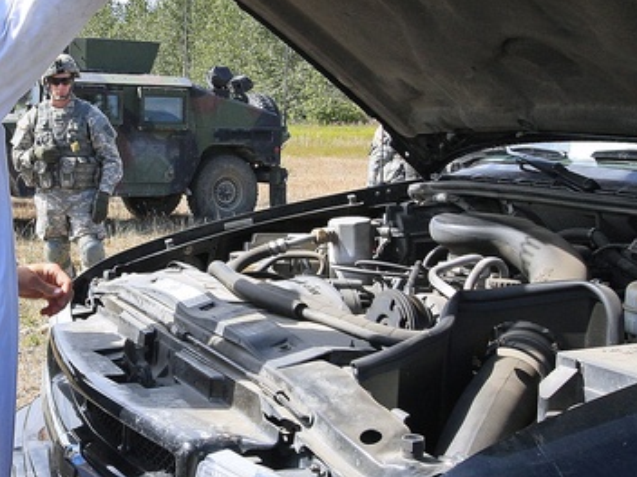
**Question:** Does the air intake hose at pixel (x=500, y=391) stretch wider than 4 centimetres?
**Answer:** Yes

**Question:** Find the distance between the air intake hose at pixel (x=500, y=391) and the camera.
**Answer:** 193 centimetres

